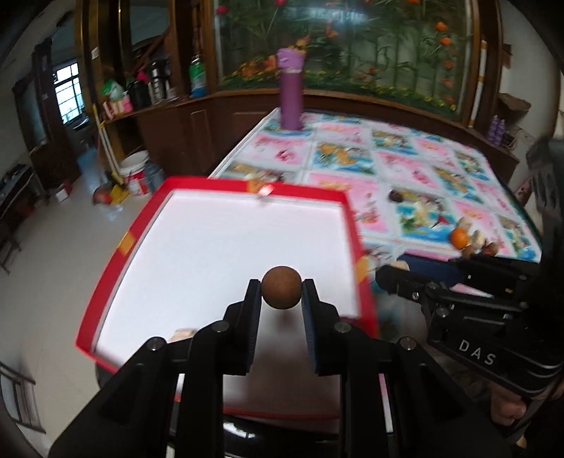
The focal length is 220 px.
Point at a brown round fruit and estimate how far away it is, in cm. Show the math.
Pixel: (281, 287)
Edges: (280, 309), (282, 266)
Span in the image = sqrt((282 - 280)^2 + (309 - 266)^2) = 43 px
Real span ≈ 2.3 cm
Distance from the camera = focal length * real span / span in the image = 220 * 2.3 / 43 = 11.8 cm
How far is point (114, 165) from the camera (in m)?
1.487
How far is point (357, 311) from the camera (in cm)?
18.4
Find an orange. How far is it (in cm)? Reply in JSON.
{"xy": [459, 237], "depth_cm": 22.8}
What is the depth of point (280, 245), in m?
0.243
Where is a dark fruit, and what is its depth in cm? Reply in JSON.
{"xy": [396, 195], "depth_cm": 30.2}
